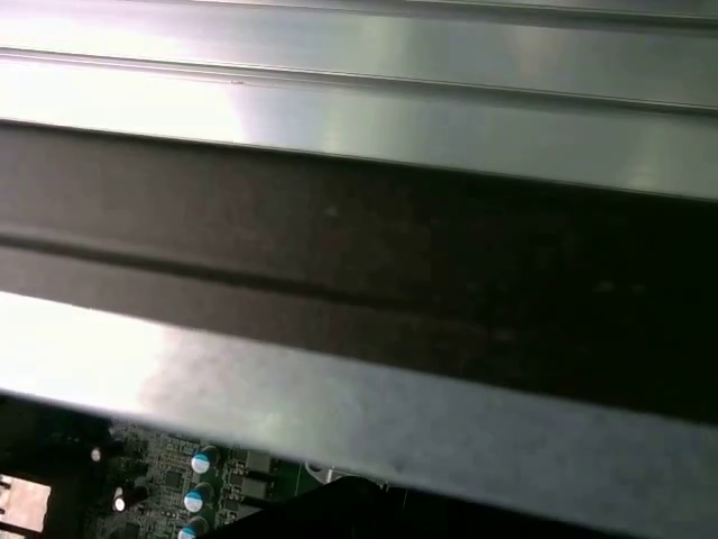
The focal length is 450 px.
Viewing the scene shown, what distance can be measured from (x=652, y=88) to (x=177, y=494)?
0.25 metres

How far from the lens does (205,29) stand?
0.21 meters

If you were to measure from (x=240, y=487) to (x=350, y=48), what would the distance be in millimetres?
193

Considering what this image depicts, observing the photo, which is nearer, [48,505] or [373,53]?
[48,505]

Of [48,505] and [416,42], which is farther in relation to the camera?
[416,42]

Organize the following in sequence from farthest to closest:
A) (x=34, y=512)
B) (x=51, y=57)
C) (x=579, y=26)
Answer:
(x=51, y=57) > (x=579, y=26) > (x=34, y=512)

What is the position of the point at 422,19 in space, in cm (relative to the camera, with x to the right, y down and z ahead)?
(2.9, -11.4, 19.4)

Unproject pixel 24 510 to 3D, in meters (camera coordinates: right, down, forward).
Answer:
(-0.121, 0.084, 0.160)

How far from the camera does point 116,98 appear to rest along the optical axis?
0.22 meters

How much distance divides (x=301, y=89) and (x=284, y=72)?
0.46 inches

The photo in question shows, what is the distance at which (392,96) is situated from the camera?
0.638 feet

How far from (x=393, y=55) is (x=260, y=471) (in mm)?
183

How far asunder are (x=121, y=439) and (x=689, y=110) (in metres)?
0.27

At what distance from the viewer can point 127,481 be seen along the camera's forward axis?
18.4 cm

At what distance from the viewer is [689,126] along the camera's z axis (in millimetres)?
173

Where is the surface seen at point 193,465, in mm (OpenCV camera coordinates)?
(-64, 74, 174)

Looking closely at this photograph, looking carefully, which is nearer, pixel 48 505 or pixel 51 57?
pixel 48 505

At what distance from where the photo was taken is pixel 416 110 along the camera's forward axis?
0.19m

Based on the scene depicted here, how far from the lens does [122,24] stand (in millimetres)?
220

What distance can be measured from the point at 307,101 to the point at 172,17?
0.276 feet

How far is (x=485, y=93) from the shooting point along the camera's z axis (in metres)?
0.19

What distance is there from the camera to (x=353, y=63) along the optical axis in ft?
0.65

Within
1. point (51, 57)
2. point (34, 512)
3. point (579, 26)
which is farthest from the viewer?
point (51, 57)
